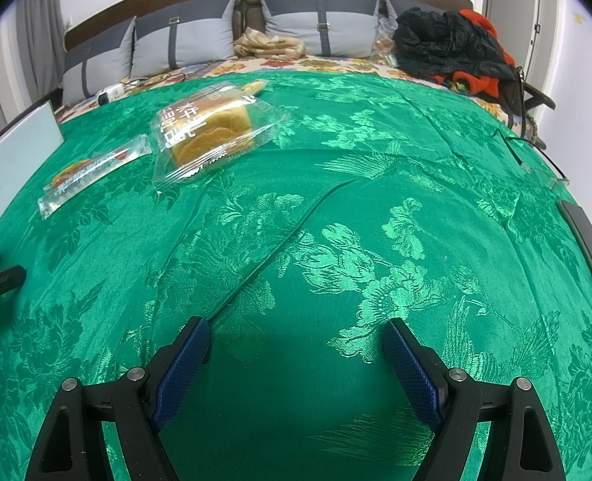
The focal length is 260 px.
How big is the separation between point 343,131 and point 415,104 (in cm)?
19.0

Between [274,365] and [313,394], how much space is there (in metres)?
0.023

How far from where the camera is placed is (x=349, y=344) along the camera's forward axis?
11.5cm

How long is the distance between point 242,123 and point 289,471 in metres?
0.226

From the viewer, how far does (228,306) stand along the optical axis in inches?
4.98

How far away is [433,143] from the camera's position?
246 millimetres

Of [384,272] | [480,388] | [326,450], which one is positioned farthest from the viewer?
[384,272]

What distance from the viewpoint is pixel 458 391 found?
0.058 meters

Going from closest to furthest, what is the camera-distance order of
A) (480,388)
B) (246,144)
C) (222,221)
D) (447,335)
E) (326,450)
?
(480,388) → (326,450) → (447,335) → (222,221) → (246,144)

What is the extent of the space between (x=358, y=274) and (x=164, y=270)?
0.373 feet

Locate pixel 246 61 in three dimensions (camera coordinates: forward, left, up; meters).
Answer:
(0.894, 0.209, 0.772)

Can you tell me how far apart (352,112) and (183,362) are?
12.33 inches

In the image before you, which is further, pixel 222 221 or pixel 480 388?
pixel 222 221

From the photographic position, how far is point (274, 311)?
125 mm

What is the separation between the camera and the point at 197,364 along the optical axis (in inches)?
3.71

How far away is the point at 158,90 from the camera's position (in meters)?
0.424

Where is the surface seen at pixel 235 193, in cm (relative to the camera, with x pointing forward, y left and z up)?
(18.2, 4.4, 3.4)

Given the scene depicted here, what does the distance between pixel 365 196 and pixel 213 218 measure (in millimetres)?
108

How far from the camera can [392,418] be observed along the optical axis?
9.0cm

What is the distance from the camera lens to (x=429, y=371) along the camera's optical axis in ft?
0.232

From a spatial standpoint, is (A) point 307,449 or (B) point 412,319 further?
(B) point 412,319

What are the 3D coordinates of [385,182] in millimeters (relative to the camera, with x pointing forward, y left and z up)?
(192, -71, 46)
